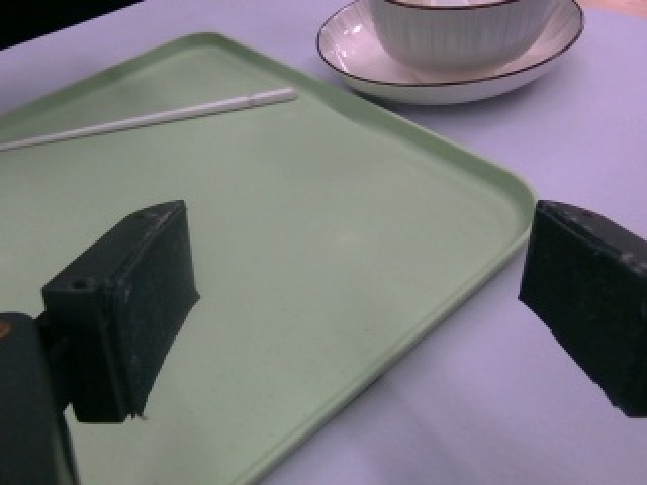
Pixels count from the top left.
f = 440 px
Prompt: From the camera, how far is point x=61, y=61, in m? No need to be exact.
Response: 0.47 m.

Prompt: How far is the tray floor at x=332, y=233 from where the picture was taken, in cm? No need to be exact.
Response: 23 cm.

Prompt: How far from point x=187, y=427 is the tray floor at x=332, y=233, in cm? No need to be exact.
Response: 11 cm.

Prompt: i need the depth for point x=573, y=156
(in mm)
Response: 238 mm.

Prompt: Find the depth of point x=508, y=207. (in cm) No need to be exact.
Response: 22 cm.

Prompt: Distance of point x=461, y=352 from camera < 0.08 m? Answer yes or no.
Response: No.

